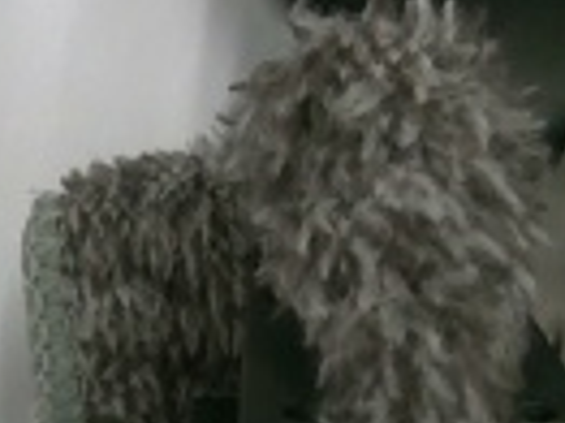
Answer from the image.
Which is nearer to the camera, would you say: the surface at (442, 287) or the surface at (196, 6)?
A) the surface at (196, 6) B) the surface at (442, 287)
B
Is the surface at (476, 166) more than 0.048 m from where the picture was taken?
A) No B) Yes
B
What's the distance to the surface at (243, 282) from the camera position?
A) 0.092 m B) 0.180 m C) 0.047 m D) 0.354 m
A
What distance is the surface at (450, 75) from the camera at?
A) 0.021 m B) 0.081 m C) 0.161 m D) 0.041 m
B
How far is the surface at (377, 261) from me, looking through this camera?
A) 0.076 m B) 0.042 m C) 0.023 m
A
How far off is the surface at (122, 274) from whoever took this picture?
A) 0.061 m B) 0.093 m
B
